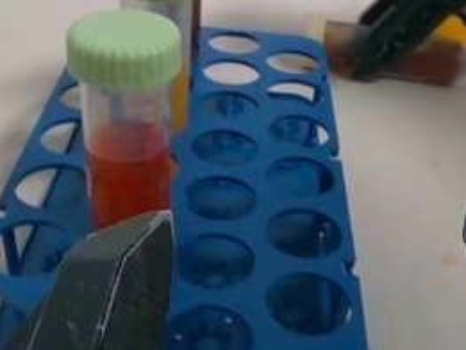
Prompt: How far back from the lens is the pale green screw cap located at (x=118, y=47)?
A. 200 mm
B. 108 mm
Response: A

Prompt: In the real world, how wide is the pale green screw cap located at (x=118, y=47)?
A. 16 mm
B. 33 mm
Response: B

